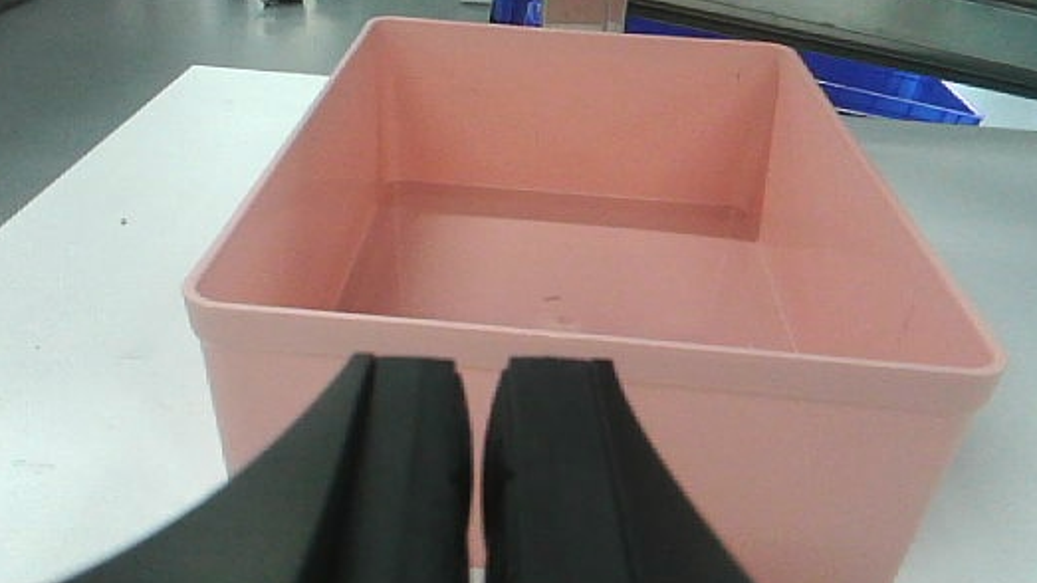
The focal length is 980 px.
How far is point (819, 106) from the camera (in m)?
0.458
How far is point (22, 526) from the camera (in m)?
0.328
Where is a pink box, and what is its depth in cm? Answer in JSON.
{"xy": [659, 207], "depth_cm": 56.0}
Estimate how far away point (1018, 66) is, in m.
0.772
